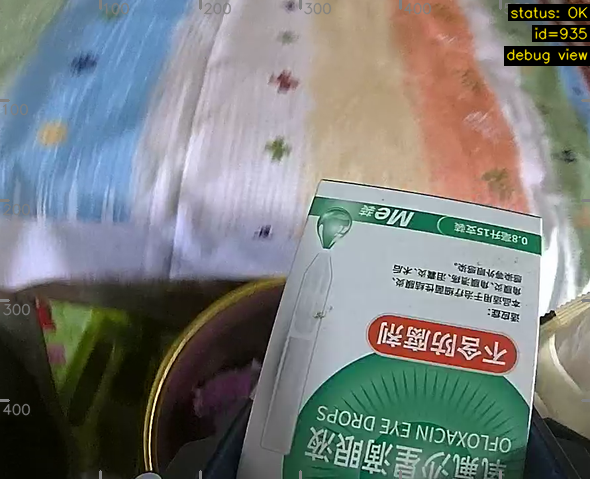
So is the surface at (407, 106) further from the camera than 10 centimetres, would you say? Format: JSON {"estimate": true}
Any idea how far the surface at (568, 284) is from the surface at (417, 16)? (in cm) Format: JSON {"estimate_cm": 34.3}
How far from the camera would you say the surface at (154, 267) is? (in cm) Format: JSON {"estimate_cm": 25.2}
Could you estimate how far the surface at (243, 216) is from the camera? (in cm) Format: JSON {"estimate_cm": 24.7}
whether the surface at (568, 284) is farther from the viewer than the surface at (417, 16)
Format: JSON {"estimate": false}
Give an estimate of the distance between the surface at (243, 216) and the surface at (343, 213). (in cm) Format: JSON {"estimate_cm": 13.4}
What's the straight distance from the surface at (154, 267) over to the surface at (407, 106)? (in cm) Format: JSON {"estimate_cm": 22.9}
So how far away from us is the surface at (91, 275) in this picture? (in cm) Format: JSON {"estimate_cm": 24.6}
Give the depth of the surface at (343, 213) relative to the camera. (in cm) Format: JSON {"estimate_cm": 12.2}
